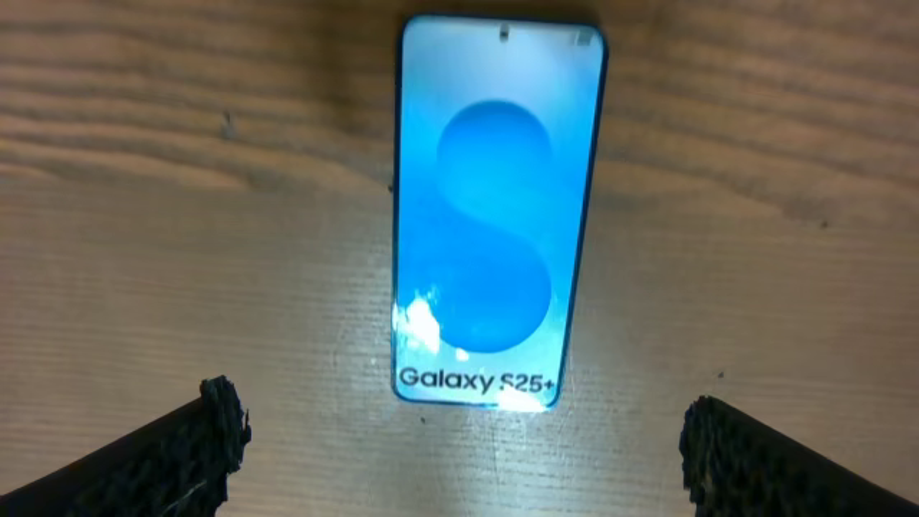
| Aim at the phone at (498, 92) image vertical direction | up |
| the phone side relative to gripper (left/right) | right |
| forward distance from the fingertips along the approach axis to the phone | 11 cm |
